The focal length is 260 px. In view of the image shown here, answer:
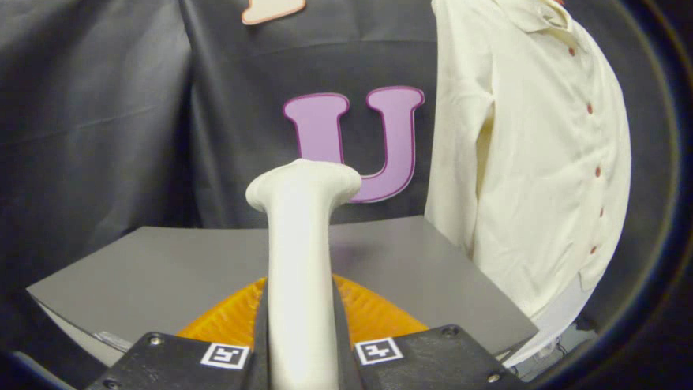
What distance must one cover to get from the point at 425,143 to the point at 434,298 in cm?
43.1

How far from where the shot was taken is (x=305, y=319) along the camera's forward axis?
0.100 m

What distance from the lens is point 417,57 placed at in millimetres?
496

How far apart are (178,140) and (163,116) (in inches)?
2.81

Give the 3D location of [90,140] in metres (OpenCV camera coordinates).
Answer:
(-0.451, -0.101, 0.279)

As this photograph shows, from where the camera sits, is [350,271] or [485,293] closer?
[485,293]

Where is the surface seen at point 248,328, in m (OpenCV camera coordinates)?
(-0.037, 0.065, 0.088)

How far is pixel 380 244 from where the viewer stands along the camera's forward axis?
31.7cm

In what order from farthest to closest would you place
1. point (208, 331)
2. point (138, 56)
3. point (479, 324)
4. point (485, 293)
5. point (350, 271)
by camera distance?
point (138, 56) > point (350, 271) > point (485, 293) > point (479, 324) > point (208, 331)

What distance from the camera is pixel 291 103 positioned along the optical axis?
54.1 cm

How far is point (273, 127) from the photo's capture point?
0.563 meters

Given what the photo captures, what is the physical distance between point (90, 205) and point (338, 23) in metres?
0.685

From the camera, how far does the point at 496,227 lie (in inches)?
9.50

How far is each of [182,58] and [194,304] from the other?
567 millimetres

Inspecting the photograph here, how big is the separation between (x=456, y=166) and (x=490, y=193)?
52 millimetres

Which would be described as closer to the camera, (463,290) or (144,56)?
(463,290)

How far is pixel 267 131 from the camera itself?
56.4 centimetres

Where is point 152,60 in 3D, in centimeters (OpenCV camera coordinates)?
(-40.3, -32.7, 36.2)

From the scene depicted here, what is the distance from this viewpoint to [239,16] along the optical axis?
45.0cm

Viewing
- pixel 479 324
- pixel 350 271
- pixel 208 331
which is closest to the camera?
pixel 208 331

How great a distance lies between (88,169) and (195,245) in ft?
0.888

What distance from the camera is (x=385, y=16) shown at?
18.43 inches
